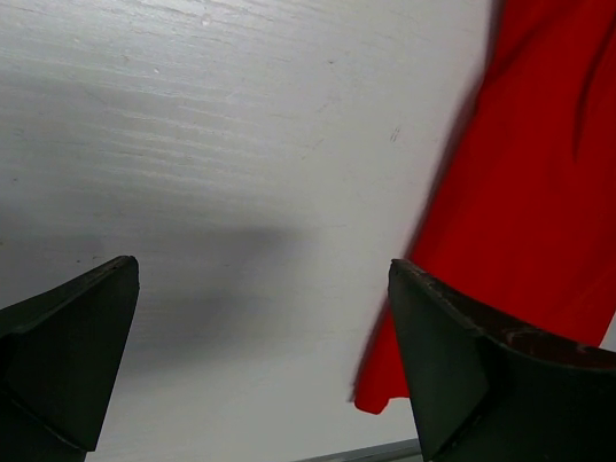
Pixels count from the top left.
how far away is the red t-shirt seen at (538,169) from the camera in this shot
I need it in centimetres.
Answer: 24.9 centimeters.
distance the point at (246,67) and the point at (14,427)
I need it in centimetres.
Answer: 13.7 centimeters.
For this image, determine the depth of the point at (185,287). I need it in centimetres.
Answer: 19.5 centimeters.
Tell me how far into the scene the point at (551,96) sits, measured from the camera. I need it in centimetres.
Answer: 22.7 centimeters.
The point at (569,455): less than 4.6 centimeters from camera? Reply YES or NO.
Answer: NO.
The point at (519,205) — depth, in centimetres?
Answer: 25.6 centimeters.
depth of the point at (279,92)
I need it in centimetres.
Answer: 17.9 centimeters.
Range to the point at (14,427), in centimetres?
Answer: 8.0 centimeters.
